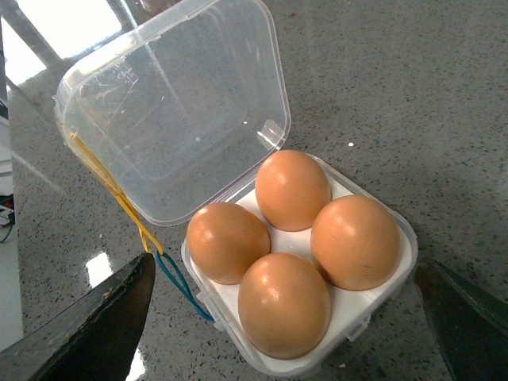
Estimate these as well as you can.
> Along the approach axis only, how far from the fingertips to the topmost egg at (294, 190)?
about 83 millimeters
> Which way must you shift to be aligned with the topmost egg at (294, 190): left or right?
right
